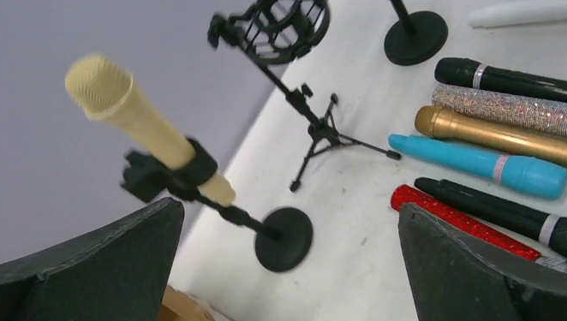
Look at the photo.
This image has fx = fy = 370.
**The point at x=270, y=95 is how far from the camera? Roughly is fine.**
0.82 m.

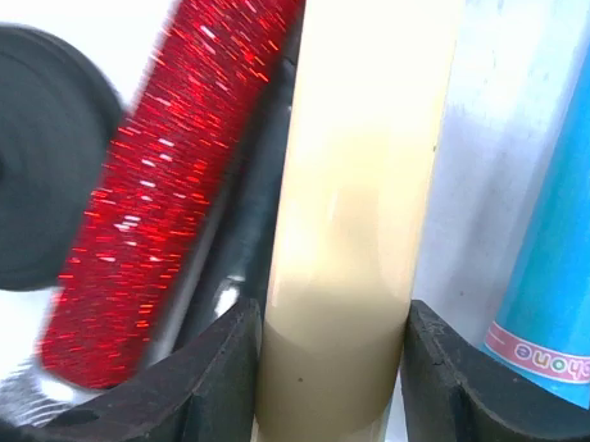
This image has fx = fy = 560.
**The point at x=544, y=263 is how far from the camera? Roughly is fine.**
0.17 m.

